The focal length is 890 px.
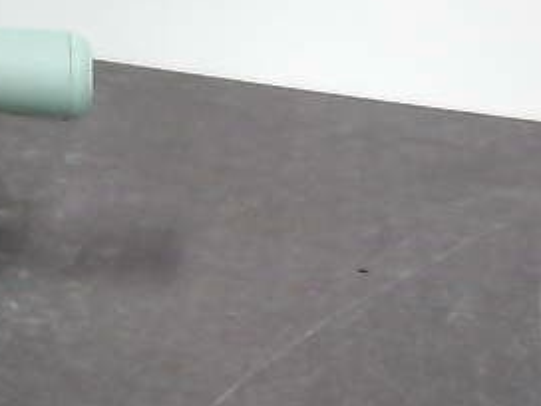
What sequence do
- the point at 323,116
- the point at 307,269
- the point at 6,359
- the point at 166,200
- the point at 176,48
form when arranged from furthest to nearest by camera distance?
the point at 176,48 → the point at 323,116 → the point at 166,200 → the point at 307,269 → the point at 6,359

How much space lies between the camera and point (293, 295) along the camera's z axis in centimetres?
43.2

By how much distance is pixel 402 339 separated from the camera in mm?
412

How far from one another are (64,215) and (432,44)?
14.26 inches

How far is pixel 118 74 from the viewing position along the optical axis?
27.40 inches

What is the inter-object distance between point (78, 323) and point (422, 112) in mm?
411

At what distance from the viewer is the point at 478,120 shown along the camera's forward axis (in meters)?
0.72

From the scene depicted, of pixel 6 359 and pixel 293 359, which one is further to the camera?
pixel 293 359

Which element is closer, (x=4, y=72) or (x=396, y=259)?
(x=4, y=72)

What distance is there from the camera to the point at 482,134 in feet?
2.28

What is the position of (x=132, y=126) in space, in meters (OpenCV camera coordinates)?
(-0.093, -0.051, 0.605)

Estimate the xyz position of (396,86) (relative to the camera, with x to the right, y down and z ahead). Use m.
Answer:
(0.100, -0.092, 0.730)

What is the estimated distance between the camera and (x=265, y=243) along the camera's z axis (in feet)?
1.57

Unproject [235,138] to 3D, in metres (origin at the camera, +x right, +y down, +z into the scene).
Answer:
(-0.024, -0.043, 0.610)

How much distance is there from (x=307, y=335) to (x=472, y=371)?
0.07 meters

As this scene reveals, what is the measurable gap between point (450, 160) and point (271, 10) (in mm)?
188

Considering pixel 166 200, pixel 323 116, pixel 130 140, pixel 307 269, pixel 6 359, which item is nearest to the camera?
pixel 6 359

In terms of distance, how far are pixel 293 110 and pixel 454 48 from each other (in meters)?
0.14

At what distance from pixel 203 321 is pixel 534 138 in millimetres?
394

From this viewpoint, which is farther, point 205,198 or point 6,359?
point 205,198

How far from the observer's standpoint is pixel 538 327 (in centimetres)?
44.1

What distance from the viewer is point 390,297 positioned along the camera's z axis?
1.464 ft

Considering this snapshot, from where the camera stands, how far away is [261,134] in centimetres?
62.5
